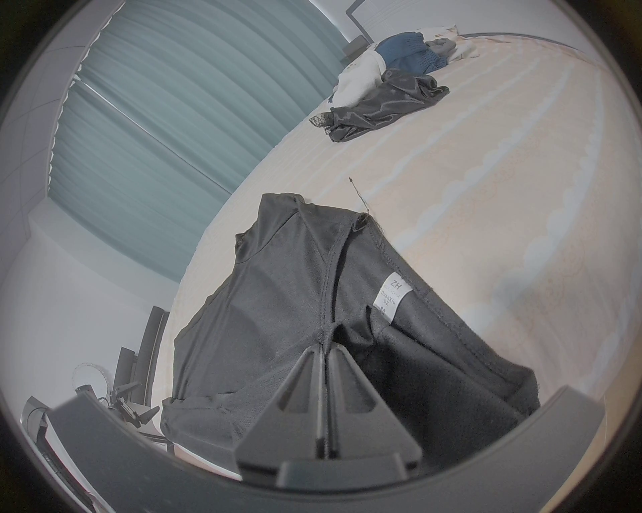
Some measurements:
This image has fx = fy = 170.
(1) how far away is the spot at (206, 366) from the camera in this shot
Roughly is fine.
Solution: Roughly 222mm.
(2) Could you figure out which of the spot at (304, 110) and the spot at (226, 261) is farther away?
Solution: The spot at (304, 110).
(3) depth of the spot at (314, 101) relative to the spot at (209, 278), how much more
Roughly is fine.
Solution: Roughly 667mm.
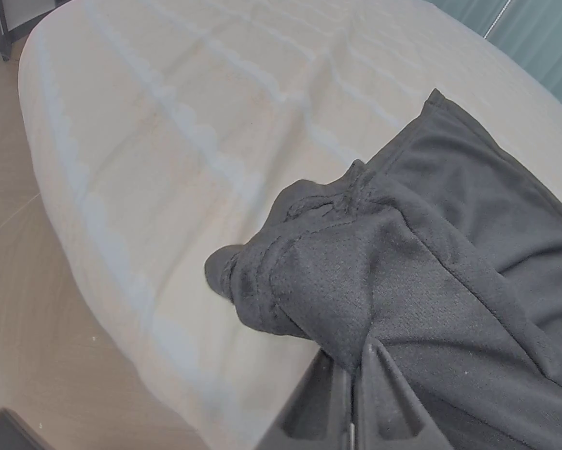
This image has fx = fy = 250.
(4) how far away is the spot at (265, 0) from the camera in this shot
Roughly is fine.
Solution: Roughly 319mm.
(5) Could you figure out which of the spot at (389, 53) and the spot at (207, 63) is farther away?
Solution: The spot at (389, 53).
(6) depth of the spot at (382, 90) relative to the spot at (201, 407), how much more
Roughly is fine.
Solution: Roughly 128mm.
